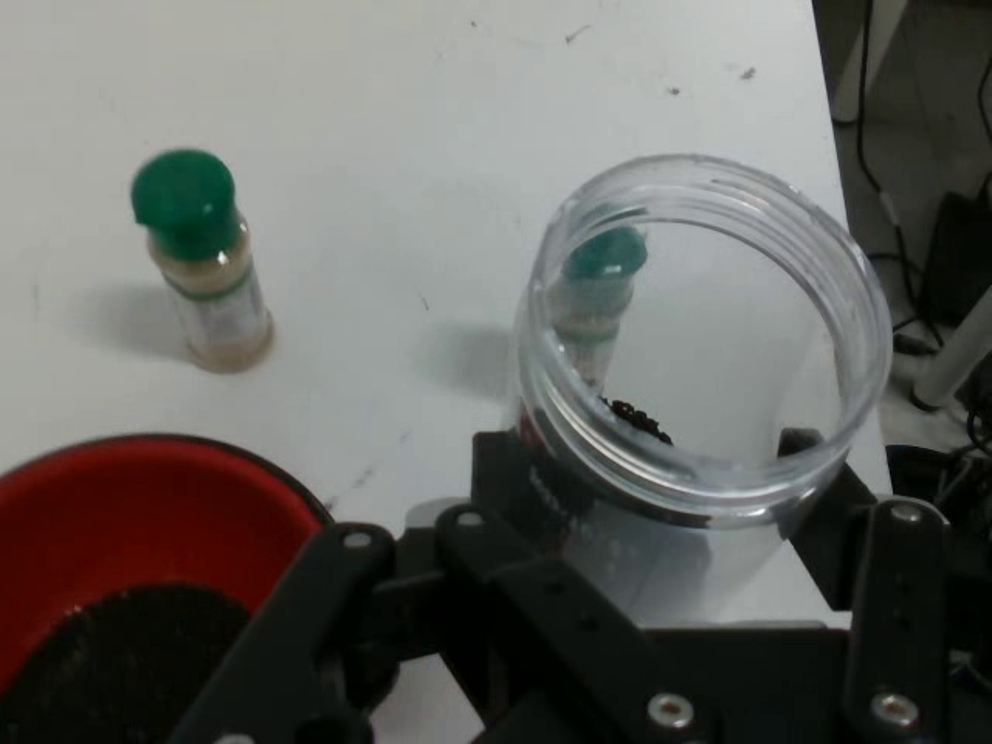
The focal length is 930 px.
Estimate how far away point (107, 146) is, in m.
0.48
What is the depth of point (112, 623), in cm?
34.2
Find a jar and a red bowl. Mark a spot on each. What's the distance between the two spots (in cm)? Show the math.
Jar: pixel (183, 186), depth ≈ 33.6 cm
Red bowl: pixel (104, 518), depth ≈ 33.6 cm
Offset in the image plane ≈ 12.1 cm
Depth offset = 33.6 - 33.6 = 0.0 cm
Straight-line distance = √(offset in the image plane² + depth offset²) = √(12.1² + 0.0²) = 12.1 cm
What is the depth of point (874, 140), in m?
1.27
